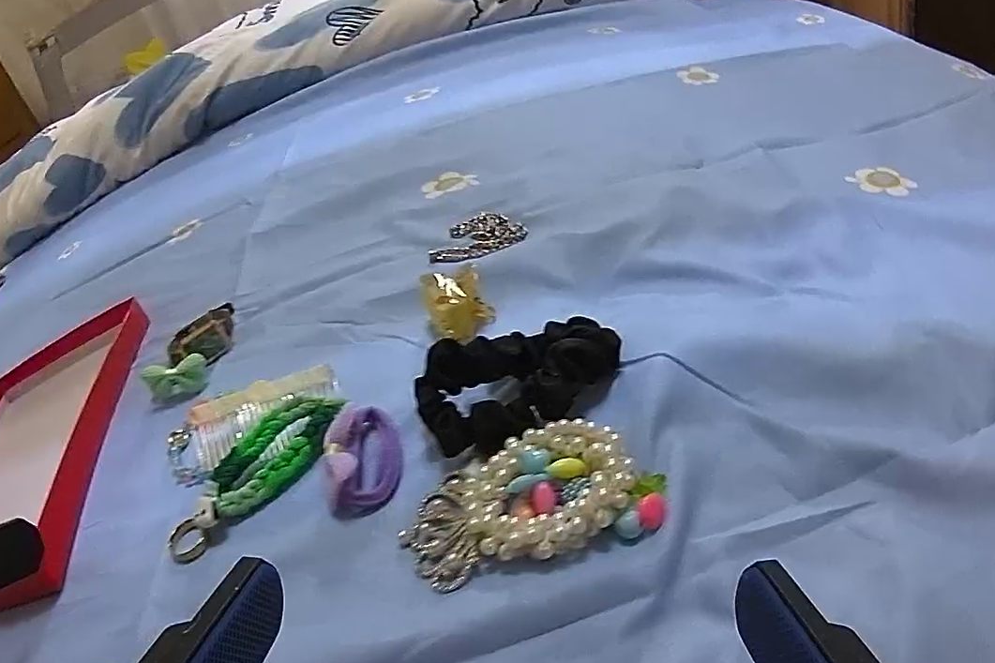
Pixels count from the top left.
**Exchanging the green braided keychain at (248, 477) with the black scrunchie, does the green braided keychain travel toward the image's right or left side?**
right

**In OpenGL-style texture coordinates with v = 0 at the bottom of the image, which has the smaller v, the black scrunchie or the green braided keychain?**
the green braided keychain

**From the camera's view, the green braided keychain is on which side of the black scrunchie: left or right?**
left

